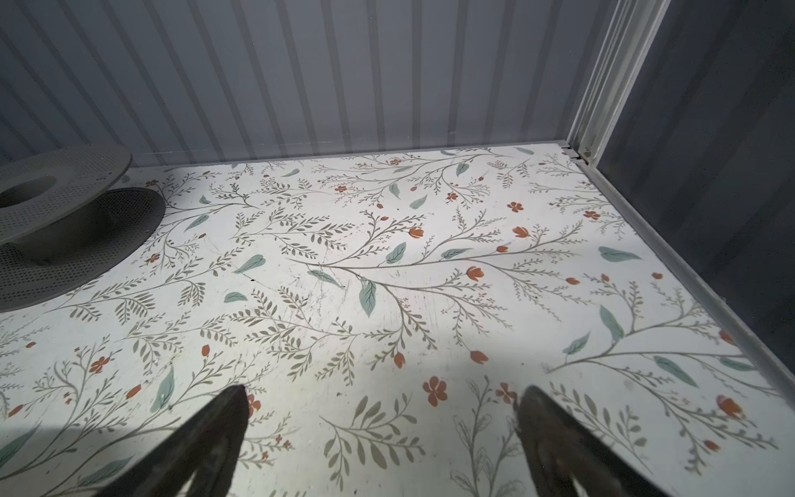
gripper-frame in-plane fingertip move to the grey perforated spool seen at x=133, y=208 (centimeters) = left 32.9 / down 4.2
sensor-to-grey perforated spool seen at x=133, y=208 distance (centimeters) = 37.3
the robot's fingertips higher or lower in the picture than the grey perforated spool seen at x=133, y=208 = lower
